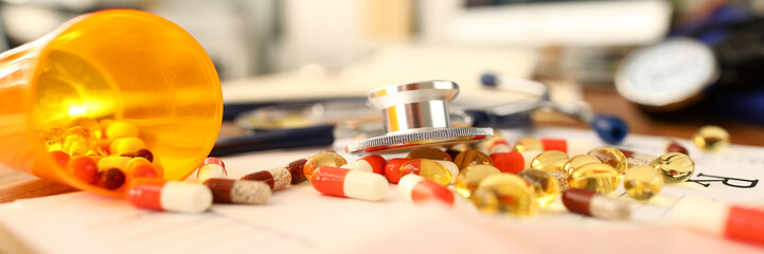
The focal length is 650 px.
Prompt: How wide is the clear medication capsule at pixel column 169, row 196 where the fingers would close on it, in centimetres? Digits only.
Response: 0.6

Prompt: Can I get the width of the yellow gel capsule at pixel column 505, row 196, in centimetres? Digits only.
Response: 0.9

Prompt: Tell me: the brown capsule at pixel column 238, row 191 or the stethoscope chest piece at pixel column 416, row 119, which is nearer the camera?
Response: brown capsule

